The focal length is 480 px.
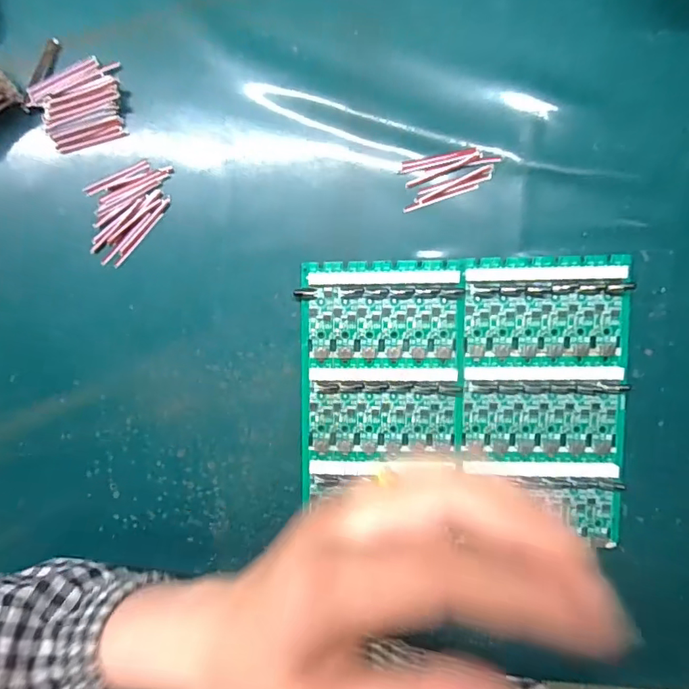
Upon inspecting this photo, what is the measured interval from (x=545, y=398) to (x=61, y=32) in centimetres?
39.8

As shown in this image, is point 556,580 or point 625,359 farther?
point 625,359

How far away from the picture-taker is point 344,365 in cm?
32.5

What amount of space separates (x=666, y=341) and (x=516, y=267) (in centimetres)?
10.6

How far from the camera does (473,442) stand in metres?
0.33

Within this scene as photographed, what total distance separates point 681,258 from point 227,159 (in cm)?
29.4

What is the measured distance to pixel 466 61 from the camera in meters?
0.32

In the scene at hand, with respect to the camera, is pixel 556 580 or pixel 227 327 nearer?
pixel 556 580

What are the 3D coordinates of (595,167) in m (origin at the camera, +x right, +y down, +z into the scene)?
(0.152, -0.108, 0.323)

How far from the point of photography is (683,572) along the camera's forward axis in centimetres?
33.8

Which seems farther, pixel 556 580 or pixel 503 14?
pixel 503 14

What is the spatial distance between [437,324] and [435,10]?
0.20 metres

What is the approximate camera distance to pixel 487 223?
0.33m

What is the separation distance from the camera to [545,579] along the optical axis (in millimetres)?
146

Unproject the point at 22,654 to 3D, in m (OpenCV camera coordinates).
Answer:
(-0.157, 0.151, 0.214)

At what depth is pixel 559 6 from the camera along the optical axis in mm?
320

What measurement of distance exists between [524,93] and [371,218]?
11.9 cm

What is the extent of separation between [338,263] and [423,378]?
3.68 inches

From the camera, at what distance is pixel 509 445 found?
33.0 cm

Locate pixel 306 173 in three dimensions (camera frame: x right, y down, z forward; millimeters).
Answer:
(-27, -112, 321)

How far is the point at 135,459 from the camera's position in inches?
12.74
